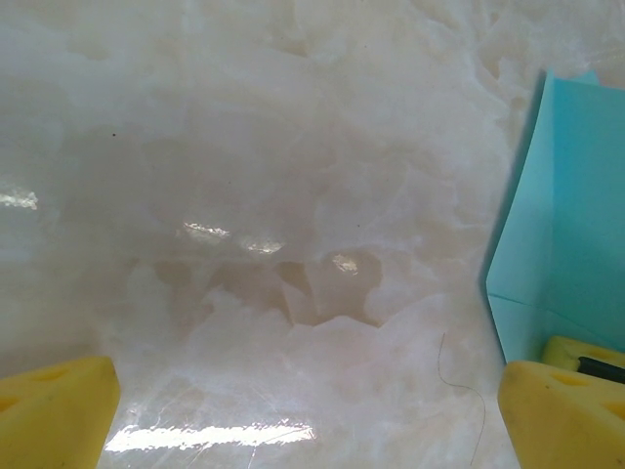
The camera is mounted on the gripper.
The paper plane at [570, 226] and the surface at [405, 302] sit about 3.7 inches from each other.
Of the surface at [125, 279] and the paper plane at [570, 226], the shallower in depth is the surface at [125, 279].
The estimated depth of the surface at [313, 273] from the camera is 5.0 inches.
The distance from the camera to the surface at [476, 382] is 6.5 inches.
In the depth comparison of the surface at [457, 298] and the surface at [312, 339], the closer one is the surface at [312, 339].
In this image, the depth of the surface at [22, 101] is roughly 3.5 inches.
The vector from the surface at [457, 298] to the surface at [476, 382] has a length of 1.6 inches.
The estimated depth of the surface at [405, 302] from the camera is 5.6 inches.
